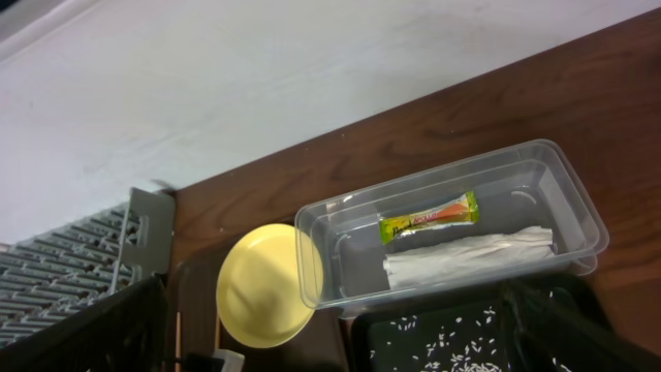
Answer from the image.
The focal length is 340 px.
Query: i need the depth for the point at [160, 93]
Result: approx. 0.489 metres
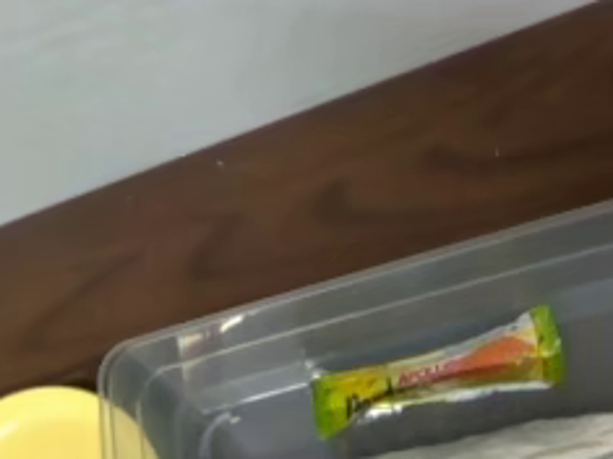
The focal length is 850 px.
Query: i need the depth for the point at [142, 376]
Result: approx. 0.449 metres
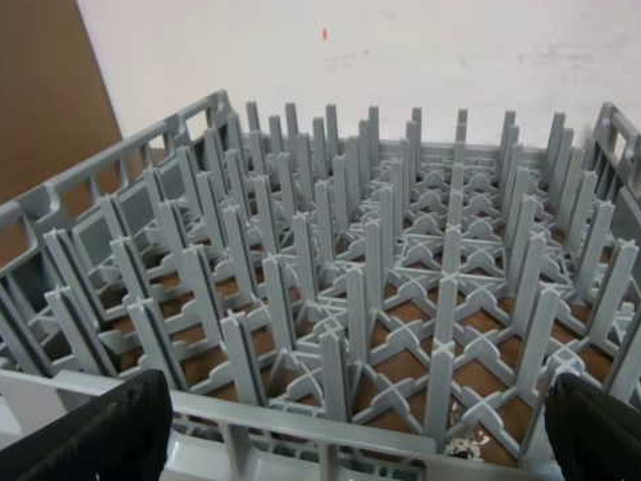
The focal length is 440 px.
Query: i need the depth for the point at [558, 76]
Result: approx. 0.494 metres
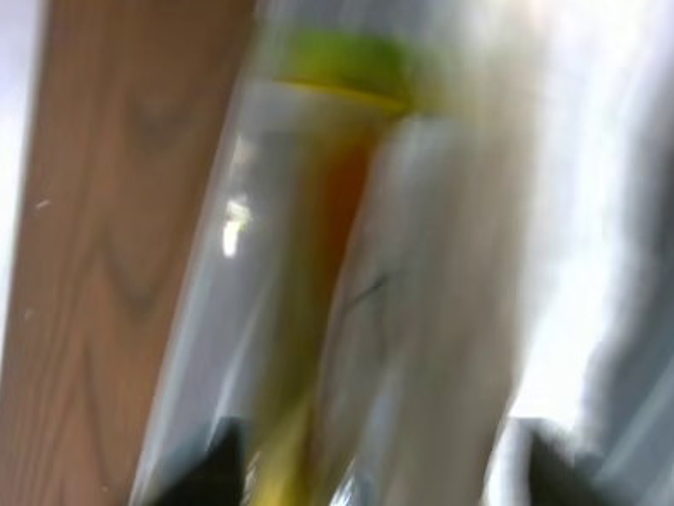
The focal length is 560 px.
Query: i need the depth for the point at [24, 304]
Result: approx. 0.356 metres
